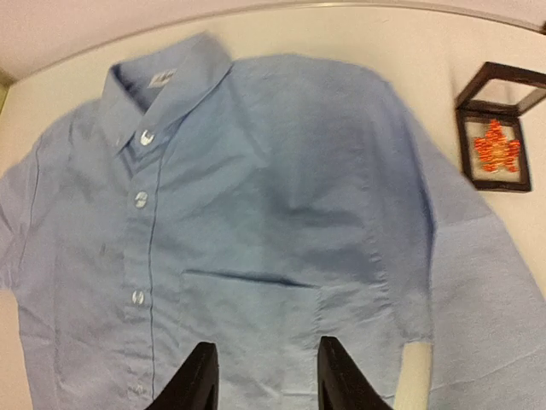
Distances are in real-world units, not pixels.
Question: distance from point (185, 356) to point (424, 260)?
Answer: 20.9 cm

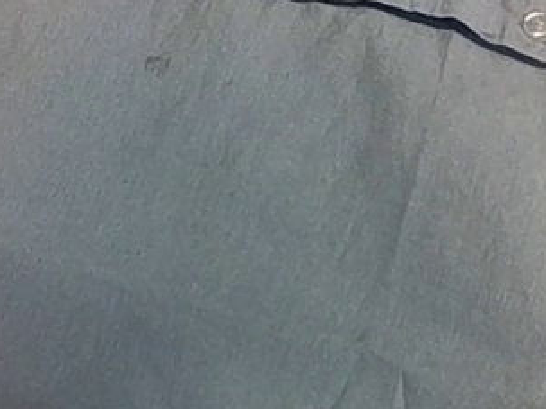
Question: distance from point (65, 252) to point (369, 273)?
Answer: 10.1 cm

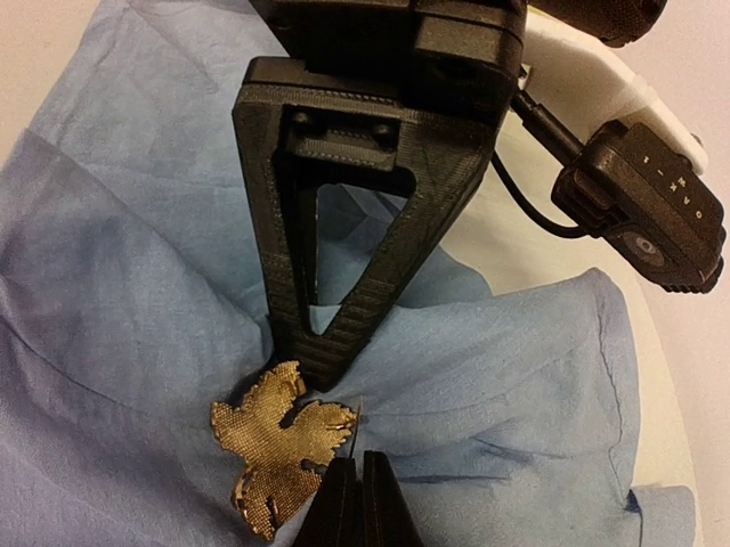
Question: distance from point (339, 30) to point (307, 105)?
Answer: 2.2 cm

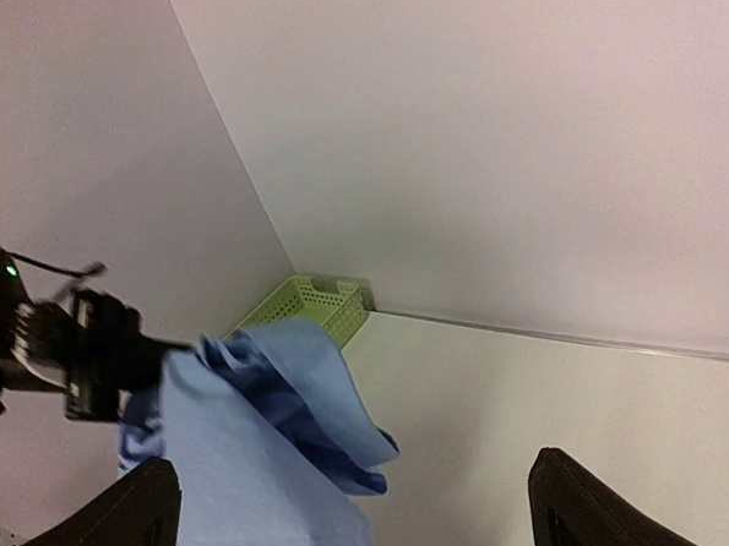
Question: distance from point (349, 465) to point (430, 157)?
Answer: 46.5 cm

